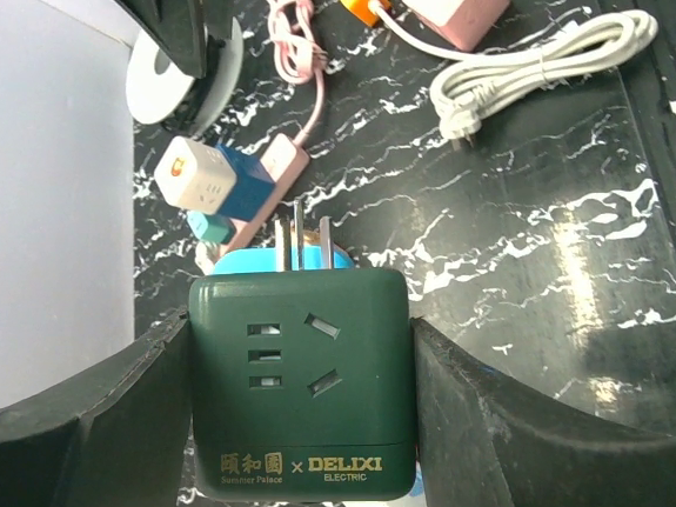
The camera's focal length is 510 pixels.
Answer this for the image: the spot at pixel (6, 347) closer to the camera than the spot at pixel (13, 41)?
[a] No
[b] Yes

[b]

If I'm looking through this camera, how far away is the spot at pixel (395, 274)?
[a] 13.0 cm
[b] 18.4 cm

[a]

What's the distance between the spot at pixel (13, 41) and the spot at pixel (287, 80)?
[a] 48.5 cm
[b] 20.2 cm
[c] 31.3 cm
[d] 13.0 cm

[a]

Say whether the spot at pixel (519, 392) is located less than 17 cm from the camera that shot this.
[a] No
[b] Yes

[b]

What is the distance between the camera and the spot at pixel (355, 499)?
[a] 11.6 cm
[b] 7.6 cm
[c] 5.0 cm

[a]

